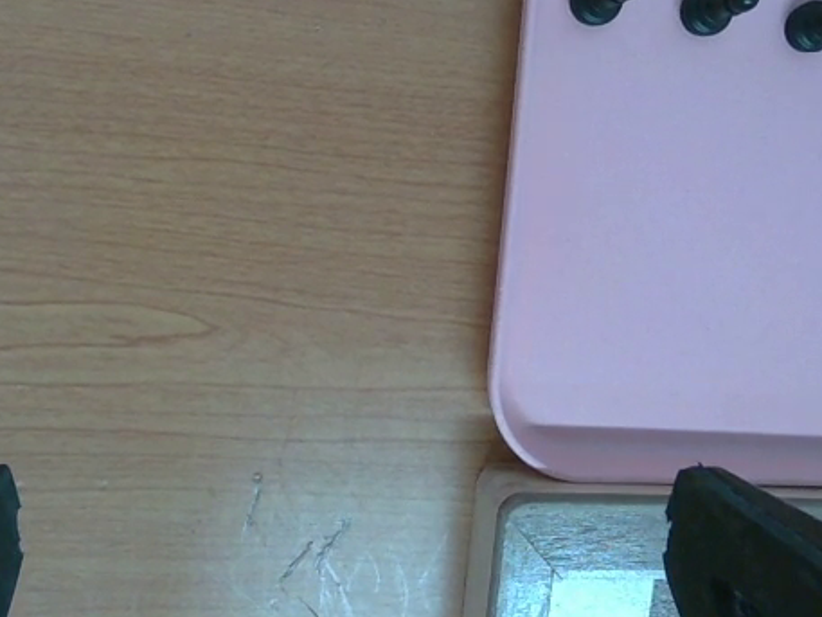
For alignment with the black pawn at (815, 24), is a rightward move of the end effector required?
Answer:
Yes.
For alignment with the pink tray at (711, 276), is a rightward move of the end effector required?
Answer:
Yes.
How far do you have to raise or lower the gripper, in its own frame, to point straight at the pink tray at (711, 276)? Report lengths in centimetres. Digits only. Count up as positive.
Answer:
-3.1
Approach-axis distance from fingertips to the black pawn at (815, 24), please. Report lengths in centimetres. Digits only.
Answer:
15.6
